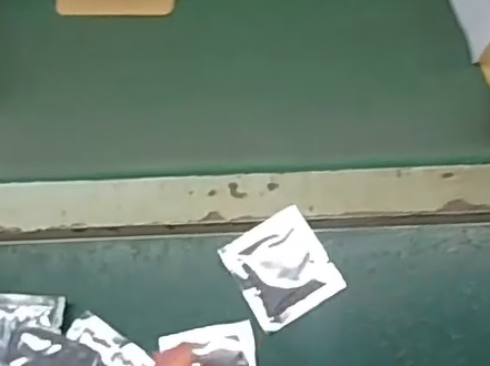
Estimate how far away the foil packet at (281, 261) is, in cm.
46.5
